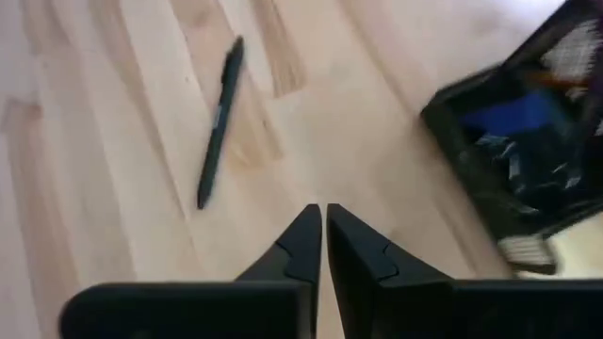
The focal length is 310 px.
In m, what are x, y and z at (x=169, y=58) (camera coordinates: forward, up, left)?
(0.263, 0.094, 0.113)

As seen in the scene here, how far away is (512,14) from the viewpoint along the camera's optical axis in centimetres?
24.9

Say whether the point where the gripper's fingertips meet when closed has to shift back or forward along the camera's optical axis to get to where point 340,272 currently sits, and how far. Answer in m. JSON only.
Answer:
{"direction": "back", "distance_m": 0.026}

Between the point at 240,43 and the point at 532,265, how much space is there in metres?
0.26

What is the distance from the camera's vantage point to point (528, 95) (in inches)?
7.48

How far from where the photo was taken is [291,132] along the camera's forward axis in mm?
239

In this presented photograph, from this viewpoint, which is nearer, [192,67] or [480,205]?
[480,205]

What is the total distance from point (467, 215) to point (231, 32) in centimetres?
23.9

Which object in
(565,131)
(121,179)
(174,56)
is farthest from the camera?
(174,56)

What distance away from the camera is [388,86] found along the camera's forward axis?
242mm

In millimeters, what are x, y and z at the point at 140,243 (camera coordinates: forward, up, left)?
(227, -57, 119)

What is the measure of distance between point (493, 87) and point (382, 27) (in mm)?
101

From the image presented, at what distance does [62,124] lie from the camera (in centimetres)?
25.6

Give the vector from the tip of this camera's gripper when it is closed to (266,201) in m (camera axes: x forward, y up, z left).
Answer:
(0.118, -0.007, 0.036)

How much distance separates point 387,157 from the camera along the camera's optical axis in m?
0.23

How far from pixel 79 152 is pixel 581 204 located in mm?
354

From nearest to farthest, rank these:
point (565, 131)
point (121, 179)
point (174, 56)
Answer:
point (565, 131) → point (121, 179) → point (174, 56)

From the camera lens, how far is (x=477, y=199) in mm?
209

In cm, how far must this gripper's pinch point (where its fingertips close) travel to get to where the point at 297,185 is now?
12.0

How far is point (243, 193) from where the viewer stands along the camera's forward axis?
0.756 ft

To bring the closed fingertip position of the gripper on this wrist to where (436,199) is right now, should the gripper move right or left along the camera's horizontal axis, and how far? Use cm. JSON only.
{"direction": "right", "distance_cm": 8.8}

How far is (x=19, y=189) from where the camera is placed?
24.5 cm

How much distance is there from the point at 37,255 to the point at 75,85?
143 millimetres

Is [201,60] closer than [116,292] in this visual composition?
No

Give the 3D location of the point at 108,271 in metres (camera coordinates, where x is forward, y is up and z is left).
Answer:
(0.224, -0.077, 0.141)

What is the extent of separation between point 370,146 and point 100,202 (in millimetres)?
214
